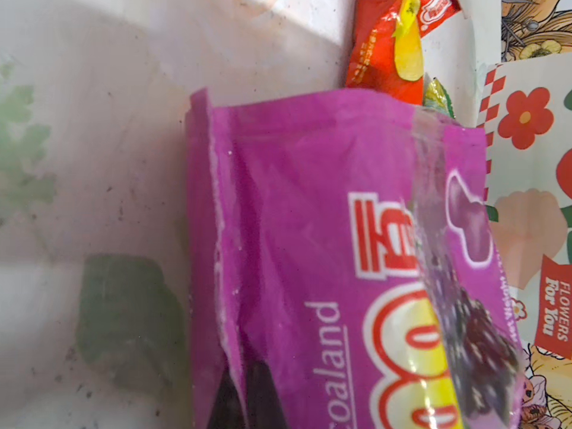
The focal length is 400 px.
Operator: Please tell me the depth of point x=30, y=64 as seen from the camera. Give it in inches. Answer in JSON.
Robot: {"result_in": 3.3}
Operator: Depth estimate for point x=473, y=348, please. Give it in inches. Answer in JSON.
Robot: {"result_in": 5.2}
Operator: Assess if the magenta pouch at x=340, y=280 is at a larger distance from the camera than point x=520, y=223. Answer in JSON.
Robot: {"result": false}
Operator: Looking at this photo, what's the depth of point x=110, y=139 in inches? Answer in JSON.
Robot: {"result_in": 4.0}
Operator: Report the depth value at point x=47, y=261. Give it in inches. Answer in JSON.
Robot: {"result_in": 3.6}
Operator: What's the distance from my viewpoint to point x=48, y=378 in inches? Answer in JSON.
Robot: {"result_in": 3.7}
